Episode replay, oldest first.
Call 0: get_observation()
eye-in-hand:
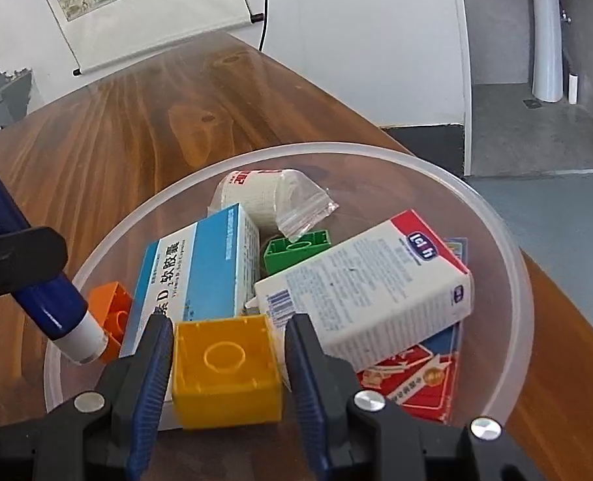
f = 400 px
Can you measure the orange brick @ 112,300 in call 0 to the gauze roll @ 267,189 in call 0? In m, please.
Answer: 0.100 metres
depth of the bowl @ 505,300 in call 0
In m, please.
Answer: 0.146 metres
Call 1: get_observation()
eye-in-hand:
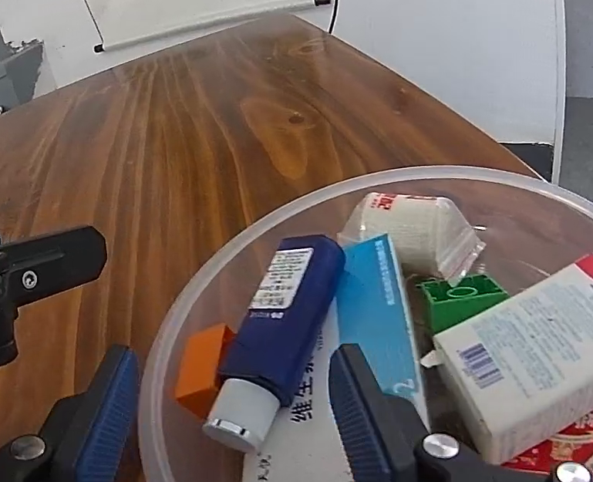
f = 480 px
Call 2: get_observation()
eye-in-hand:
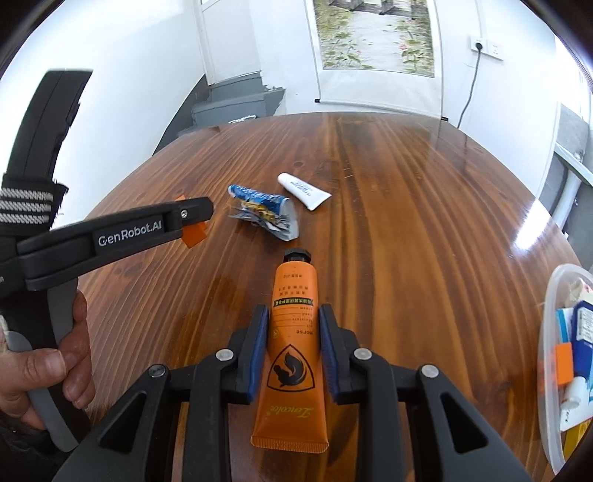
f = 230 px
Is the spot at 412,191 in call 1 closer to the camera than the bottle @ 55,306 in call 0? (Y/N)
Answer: N
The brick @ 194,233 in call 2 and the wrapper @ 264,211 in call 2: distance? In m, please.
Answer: 0.068 metres
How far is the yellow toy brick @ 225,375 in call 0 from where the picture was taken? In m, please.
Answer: 0.112 metres
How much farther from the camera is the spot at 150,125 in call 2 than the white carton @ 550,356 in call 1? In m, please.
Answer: 1.225 metres
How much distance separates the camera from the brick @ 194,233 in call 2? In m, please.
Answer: 0.171 metres
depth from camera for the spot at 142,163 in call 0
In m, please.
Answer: 0.368 metres
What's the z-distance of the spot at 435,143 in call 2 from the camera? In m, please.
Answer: 0.376 metres
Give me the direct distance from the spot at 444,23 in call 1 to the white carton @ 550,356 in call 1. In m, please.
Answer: 1.199 metres
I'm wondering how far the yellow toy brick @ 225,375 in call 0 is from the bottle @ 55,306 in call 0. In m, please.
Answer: 0.068 metres
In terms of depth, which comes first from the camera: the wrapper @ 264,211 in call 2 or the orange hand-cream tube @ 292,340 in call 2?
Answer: The orange hand-cream tube
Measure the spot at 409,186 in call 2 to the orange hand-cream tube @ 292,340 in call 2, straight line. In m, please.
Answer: 0.258 metres
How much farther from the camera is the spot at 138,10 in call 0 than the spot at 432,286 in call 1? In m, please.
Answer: 0.941 metres
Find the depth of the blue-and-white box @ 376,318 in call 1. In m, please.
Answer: 0.175 metres
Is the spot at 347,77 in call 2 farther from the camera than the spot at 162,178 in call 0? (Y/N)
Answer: Y
